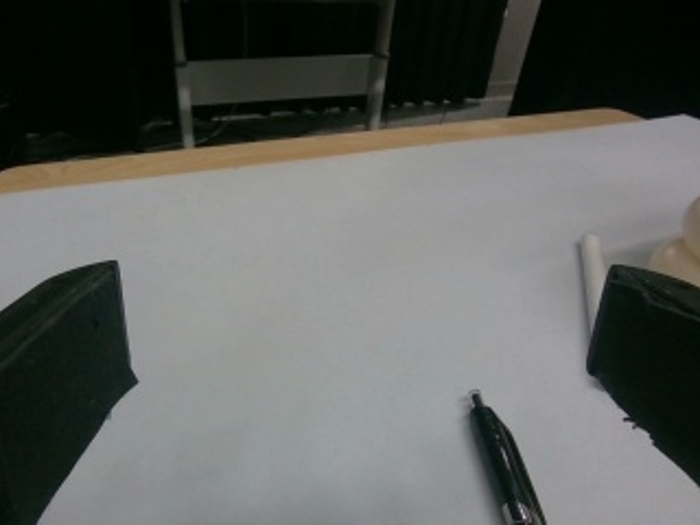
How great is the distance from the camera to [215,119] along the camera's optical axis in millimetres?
2142

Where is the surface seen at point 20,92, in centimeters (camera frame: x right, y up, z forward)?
(-117.3, 60.5, 159.4)

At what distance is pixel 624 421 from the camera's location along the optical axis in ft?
0.752

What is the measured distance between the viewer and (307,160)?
43.5 centimetres

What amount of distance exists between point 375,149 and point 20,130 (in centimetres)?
169.9

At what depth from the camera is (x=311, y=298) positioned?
0.276 meters

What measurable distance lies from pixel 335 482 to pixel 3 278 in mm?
225

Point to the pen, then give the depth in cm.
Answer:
[506, 464], 19.4 cm

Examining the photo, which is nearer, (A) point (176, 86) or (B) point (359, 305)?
(B) point (359, 305)

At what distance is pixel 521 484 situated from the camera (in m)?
0.188

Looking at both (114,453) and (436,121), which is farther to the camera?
(436,121)

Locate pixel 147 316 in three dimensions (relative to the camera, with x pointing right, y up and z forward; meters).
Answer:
(-0.110, -0.029, 0.251)

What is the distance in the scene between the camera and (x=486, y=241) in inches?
13.71

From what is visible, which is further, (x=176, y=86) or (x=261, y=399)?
(x=176, y=86)

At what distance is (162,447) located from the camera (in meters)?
0.190

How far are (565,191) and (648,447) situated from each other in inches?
10.30

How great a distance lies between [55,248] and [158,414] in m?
0.158

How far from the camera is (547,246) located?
351mm
